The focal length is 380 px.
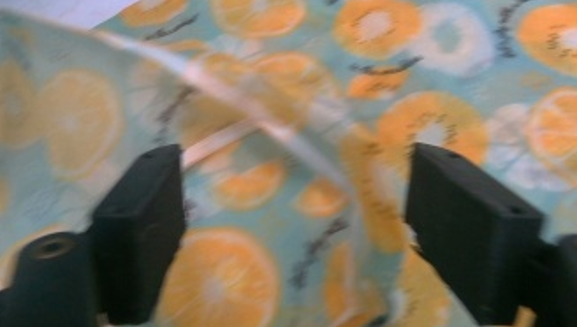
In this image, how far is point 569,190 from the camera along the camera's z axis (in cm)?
16.3

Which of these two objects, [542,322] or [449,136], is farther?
[449,136]

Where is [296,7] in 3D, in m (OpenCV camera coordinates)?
(0.004, -0.089, 0.216)

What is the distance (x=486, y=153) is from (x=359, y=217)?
6.4 centimetres

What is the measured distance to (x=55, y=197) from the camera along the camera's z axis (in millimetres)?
175

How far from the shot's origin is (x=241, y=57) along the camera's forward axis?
0.666ft

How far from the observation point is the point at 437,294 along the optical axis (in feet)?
0.491

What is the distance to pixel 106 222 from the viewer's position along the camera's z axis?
6.6cm

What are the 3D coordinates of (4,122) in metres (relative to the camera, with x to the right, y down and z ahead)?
(-0.144, -0.021, 0.182)

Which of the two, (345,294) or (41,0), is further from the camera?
(41,0)

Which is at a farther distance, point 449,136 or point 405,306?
point 449,136

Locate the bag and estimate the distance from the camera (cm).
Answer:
(108, 71), 18.7 cm

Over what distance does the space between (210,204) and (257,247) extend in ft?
0.095

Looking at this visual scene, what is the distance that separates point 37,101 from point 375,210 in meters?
0.175

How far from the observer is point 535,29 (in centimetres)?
19.8

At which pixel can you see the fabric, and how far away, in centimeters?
(452, 36), 20.0 centimeters

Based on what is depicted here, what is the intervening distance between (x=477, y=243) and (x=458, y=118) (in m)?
0.119

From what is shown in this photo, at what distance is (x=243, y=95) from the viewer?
0.188 m

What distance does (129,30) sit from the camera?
21.3cm
